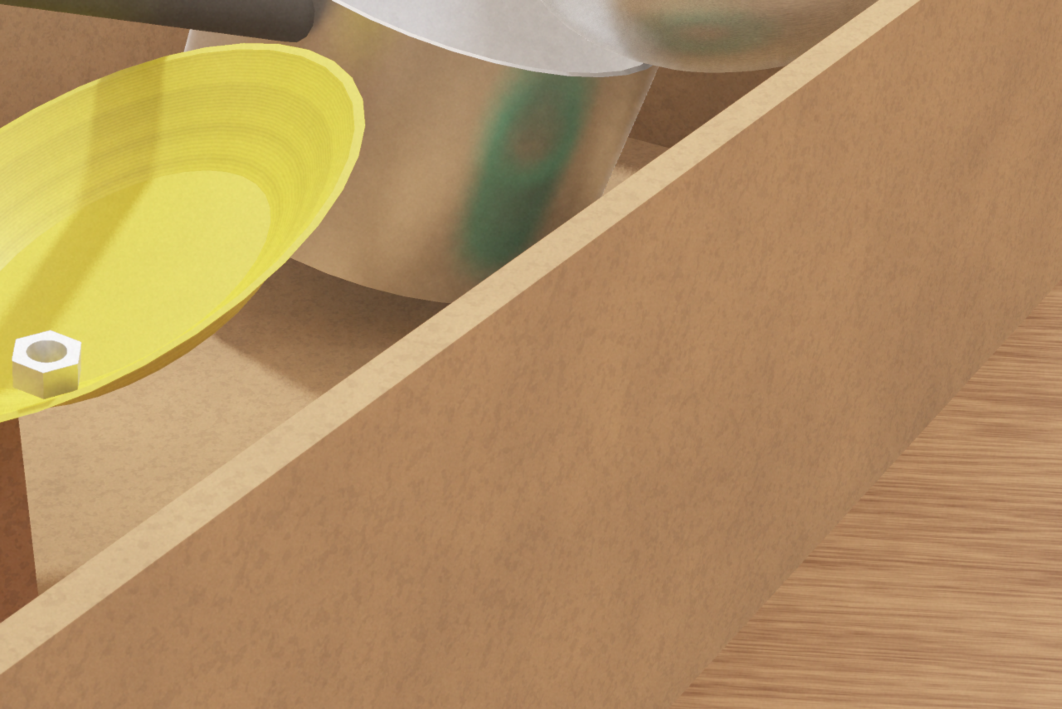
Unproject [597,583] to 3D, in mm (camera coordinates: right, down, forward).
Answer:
(17, 58, 572)

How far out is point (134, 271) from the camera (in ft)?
2.071

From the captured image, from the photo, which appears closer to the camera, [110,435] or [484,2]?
[110,435]

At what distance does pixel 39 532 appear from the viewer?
2.314 feet

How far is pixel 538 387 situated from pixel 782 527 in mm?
187

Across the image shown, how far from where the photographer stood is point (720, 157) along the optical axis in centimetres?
56.5

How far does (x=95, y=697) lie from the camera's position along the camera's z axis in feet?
1.304

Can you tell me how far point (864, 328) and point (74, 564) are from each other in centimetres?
25.4

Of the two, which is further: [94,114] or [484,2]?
[484,2]

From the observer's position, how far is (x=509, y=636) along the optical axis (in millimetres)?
536

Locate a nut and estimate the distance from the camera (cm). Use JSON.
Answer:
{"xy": [46, 364], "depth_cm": 55.9}

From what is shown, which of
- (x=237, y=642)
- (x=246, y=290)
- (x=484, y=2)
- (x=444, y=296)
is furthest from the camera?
(x=484, y=2)

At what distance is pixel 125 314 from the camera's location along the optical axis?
61.5cm

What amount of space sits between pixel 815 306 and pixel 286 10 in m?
0.213

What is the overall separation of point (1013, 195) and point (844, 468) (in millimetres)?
138

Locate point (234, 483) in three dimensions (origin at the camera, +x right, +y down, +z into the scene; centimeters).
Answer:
(-5.6, 2.4, 42.4)

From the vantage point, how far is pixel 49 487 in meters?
0.728

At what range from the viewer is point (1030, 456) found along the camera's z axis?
0.760 m
